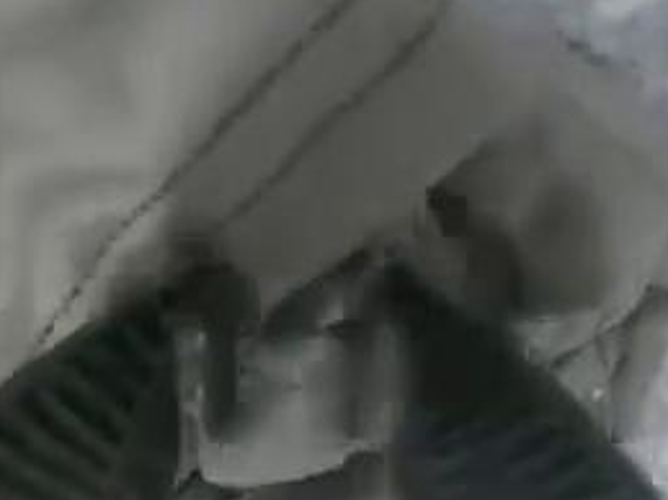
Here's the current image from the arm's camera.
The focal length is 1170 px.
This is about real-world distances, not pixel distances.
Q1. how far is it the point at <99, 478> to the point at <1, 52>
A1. Approx. 2.1 inches

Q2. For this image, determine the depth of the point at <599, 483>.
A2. Approx. 3.9 inches

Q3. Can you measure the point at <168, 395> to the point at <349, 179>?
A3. Approx. 1.3 inches

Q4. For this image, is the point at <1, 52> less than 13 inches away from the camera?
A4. Yep

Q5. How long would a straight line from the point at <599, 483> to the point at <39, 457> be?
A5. Approx. 1.8 inches

